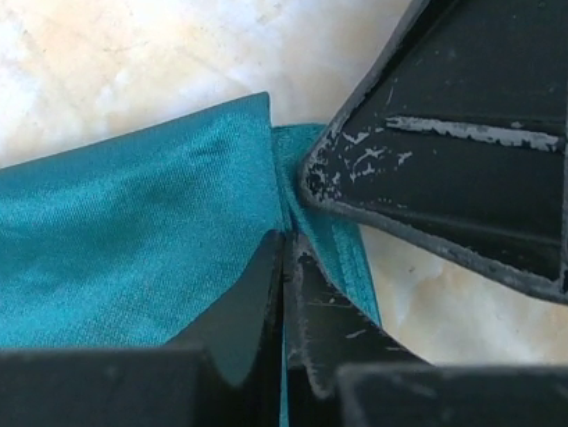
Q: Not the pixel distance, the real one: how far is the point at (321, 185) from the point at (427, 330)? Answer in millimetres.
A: 49 mm
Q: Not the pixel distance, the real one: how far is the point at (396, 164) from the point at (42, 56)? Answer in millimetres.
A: 111 mm
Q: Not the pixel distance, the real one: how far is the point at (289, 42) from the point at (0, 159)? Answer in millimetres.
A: 90 mm
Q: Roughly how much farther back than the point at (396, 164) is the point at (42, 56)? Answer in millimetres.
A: 46 mm
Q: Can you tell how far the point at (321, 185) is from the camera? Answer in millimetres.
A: 144 mm
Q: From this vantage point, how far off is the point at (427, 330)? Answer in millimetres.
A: 159 mm
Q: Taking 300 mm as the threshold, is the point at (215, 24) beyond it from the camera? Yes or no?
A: no
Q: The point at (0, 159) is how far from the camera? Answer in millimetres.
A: 173 mm
